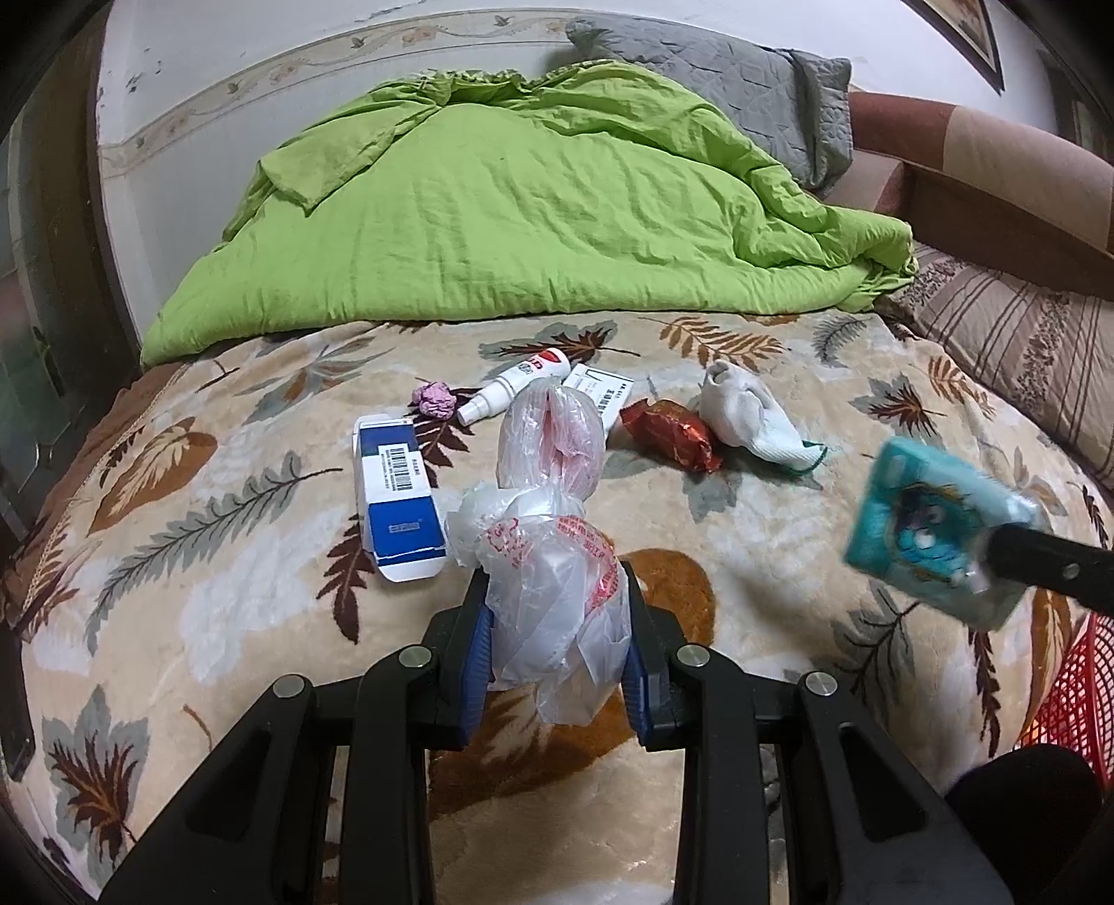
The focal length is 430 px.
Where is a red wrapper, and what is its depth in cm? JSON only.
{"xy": [672, 434], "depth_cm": 26.5}
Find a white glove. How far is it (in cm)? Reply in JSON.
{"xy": [752, 421], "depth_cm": 24.7}
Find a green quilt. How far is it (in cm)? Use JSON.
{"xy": [523, 208], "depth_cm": 50.7}
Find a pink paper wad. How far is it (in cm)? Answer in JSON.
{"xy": [436, 398], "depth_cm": 30.5}
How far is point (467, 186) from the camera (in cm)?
47.9
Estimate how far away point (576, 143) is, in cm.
55.5
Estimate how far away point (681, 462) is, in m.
0.268
